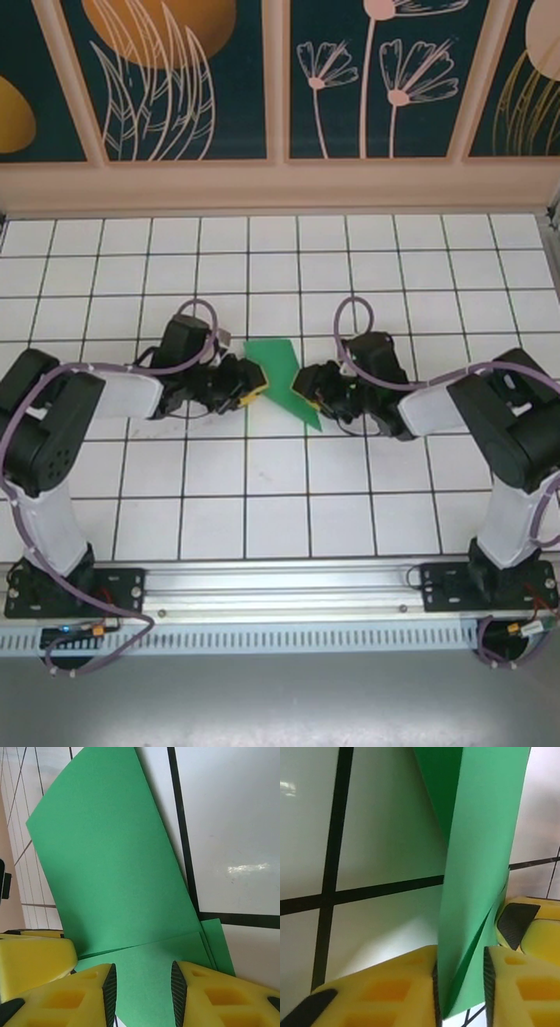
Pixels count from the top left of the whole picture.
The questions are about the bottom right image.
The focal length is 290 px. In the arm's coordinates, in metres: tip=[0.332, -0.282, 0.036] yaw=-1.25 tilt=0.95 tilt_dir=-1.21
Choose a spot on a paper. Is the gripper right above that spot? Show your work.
Paper: pixel (484, 786)
Spot straight below the gripper: (462, 957)
Error right in the picture ~ 0.010 m
Error up in the picture ~ 0.053 m
Picture right, in the arm's axes = (cos(yaw), sin(yaw)) = (cos(-1.25), sin(-1.25)) = (0.315, -0.949)
Picture up, in the arm's axes = (-sin(yaw), cos(yaw)) = (0.949, 0.315)
Move = error right * picture right + error up * picture up = 0.010 * (0.315, -0.949) + 0.053 * (0.949, 0.315) = (0.053, 0.007) m
Goal = tip + move = (0.332, -0.282) + (0.053, 0.007) = (0.385, -0.275) m
Length of the move = sqrt(0.053**2 + 0.007**2) = 0.053 m
Lined up (within 0.02 m)? 0.053 >= 0.02, so no
